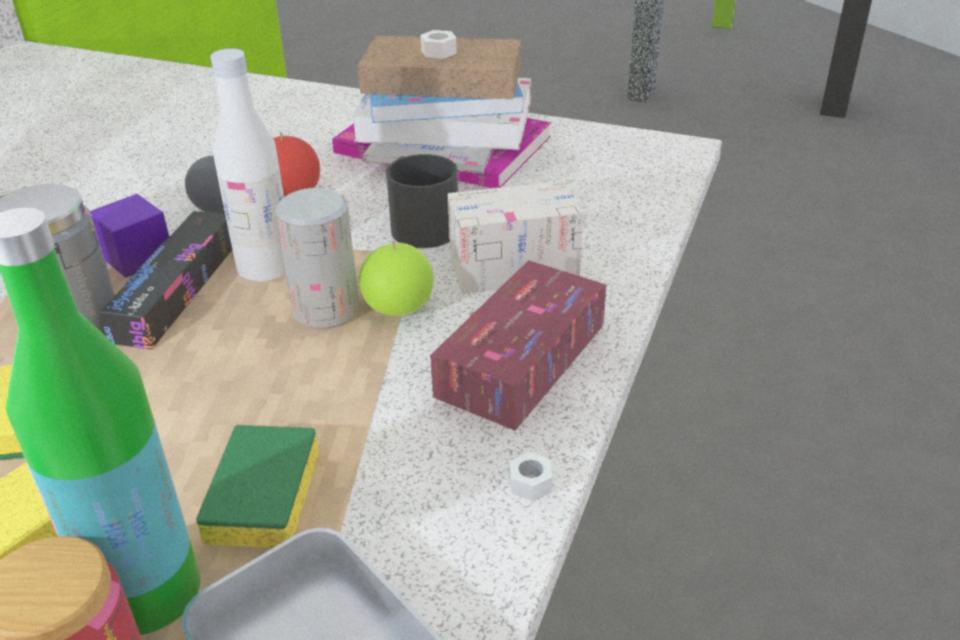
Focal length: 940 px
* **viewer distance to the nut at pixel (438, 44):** 1.133 m.
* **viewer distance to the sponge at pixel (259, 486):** 0.708 m.
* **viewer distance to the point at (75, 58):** 1.501 m.
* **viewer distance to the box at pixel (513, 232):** 0.925 m.
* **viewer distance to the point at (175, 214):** 1.096 m.
